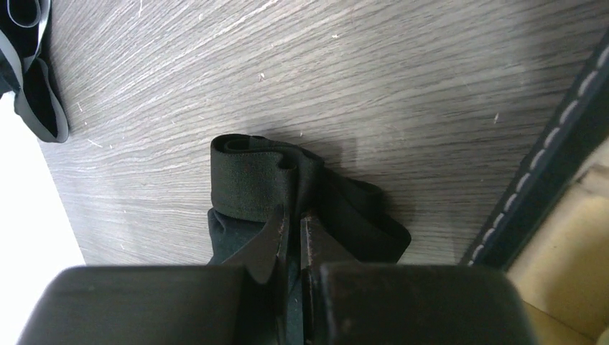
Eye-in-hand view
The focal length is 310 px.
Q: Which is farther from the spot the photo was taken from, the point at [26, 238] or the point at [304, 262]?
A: Looks like the point at [26, 238].
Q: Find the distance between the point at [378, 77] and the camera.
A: Approximately 11.7 cm.
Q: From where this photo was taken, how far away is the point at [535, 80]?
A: That's 8.8 cm.
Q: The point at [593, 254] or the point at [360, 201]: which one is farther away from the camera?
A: I think the point at [360, 201].
